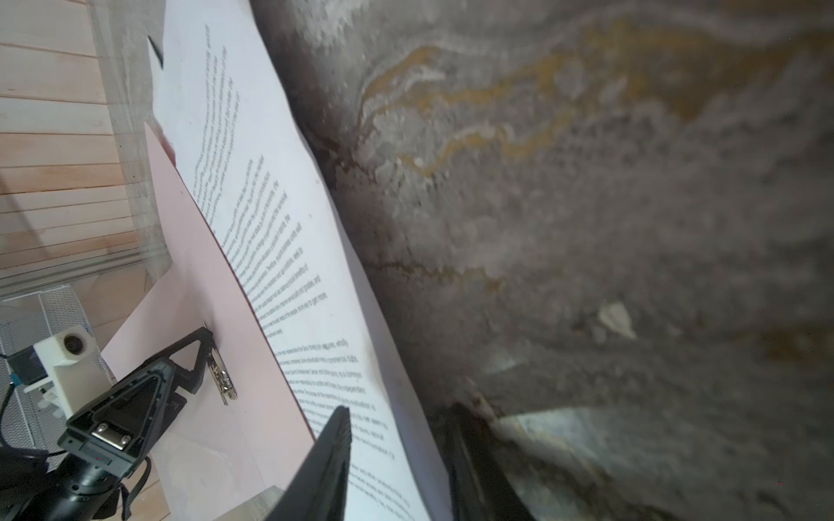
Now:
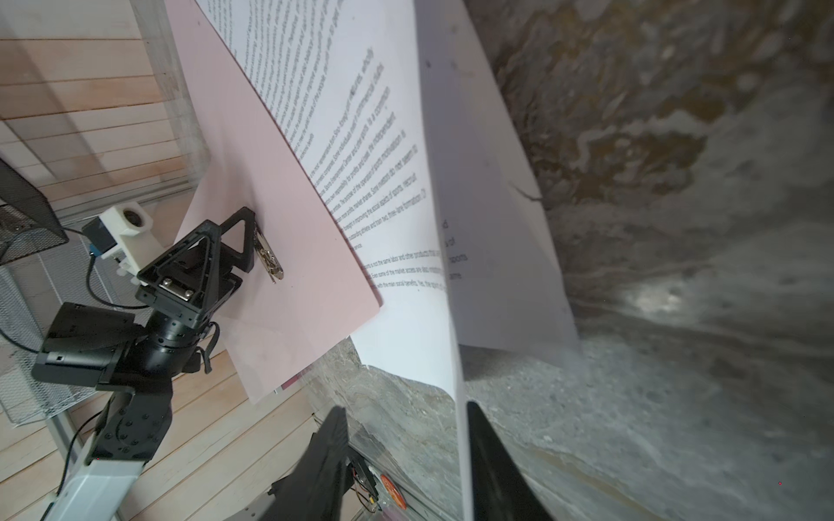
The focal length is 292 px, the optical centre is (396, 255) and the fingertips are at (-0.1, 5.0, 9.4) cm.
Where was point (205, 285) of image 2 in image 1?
[146, 429]
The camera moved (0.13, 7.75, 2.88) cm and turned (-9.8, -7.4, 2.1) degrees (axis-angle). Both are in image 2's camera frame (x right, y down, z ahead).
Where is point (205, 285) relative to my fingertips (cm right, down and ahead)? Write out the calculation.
In image 1: (146, 429)
Lens distortion: small, but non-square pixels can throw off triangulation
Depth by eye ≈ 28.8 cm
Right of the camera ≈ -18.8 cm
Down from the camera ≈ 2.7 cm
From the fingertips = (right, down, depth) - fingertips = (-18.8, 2.7, 28.8) - (-0.1, 5.0, 9.4) = (-18.7, -2.3, 19.4) cm
Is that point where the fingertips would close? no
